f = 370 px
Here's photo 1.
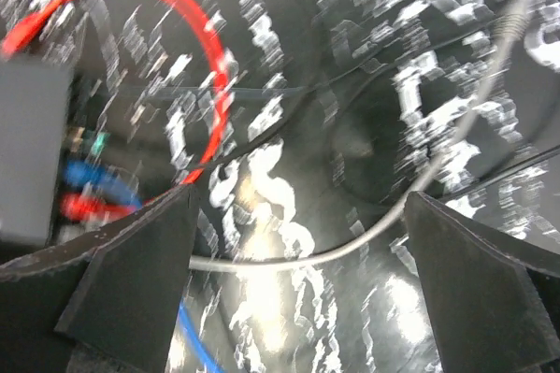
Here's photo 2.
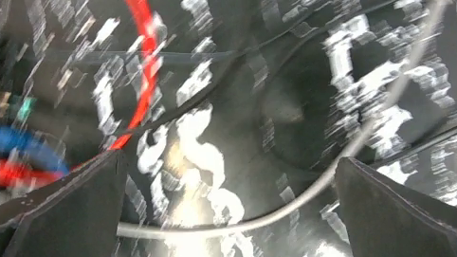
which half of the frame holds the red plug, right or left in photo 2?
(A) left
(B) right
A
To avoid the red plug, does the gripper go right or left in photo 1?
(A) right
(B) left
A
